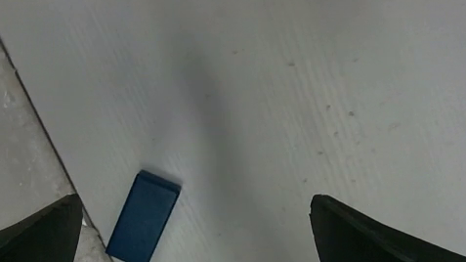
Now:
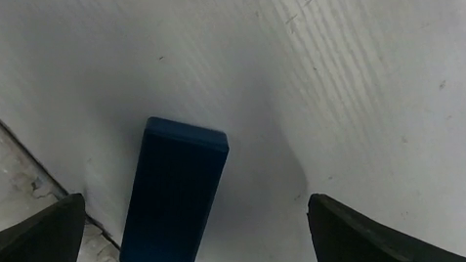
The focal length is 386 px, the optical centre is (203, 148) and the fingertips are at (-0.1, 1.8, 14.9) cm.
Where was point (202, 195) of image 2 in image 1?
[161, 216]
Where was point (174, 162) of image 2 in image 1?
[149, 194]
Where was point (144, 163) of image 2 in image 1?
[132, 194]
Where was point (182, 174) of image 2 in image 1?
[152, 201]
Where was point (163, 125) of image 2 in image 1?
[147, 174]
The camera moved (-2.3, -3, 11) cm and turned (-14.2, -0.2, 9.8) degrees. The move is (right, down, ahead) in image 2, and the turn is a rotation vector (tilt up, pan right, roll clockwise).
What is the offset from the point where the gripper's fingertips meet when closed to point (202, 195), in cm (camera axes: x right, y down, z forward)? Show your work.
Same point in image 1: (161, 216)
Lens distortion: small
Corrected for the turn = (161, 216) rotated by (14.2, 0.2, -9.8) degrees = (167, 126)
Parallax in y = 126 − 195 = -69 px
Pixels from centre = 126 − 148 = -22 px
Depth = (focal length × move down − pixels from centre × move ahead) / parallax = (386 × (-3) − (-22) × 11) / (-69) = (-1158 − (-242)) / (-69) = -916 / (-69) = 13.3 cm
Right of the camera = (x − centre x) × depth / focal length = (202 − 203) × 13.3 / 386 = 0.0 cm
Down from the camera = (y − centre y) × depth / focal length = (195 − 148) × 13.3 / 386 = 1.6 cm
Offset = (right, down, depth) − fingertips = (0.0, 1.6, 13.3) − (-0.1, 1.8, 14.9) = (0.1, -0.2, -1.6) cm
Between the fingers? maybe
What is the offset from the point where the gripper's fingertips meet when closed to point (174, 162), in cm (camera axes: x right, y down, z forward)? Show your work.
Same point in image 1: (149, 194)
Lens distortion: small
Corrected for the turn = (149, 194) rotated by (14.2, 0.2, -9.8) degrees = (151, 107)
Parallax in y = 107 − 162 = -55 px
Pixels from centre = 107 − 148 = -41 px
Depth = (focal length × move down − pixels from centre × move ahead) / parallax = (386 × (-3) − (-41) × 11) / (-55) = (-1158 − (-451)) / (-55) = -707 / (-55) = 12.9 cm
Right of the camera = (x − centre x) × depth / focal length = (174 − 203) × 12.9 / 386 = -1.0 cm
Down from the camera = (y − centre y) × depth / focal length = (162 − 148) × 12.9 / 386 = 0.5 cm
Offset = (right, down, depth) − fingertips = (-1.0, 0.5, 12.9) − (-0.1, 1.8, 14.9) = (-0.9, -1.3, -2.0) cm
Between the fingers? no
